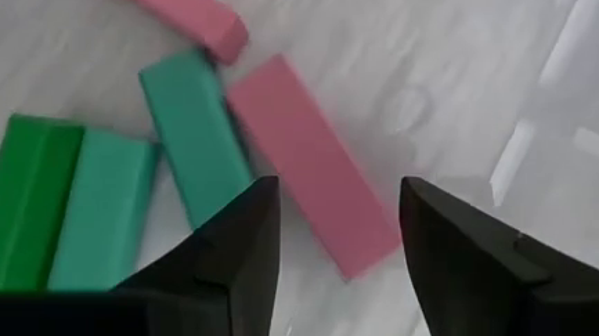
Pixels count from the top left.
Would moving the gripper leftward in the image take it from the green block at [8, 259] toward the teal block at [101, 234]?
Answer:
No
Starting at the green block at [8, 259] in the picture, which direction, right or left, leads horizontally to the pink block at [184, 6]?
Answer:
Right
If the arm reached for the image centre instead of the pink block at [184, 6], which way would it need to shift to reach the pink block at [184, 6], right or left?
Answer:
Left
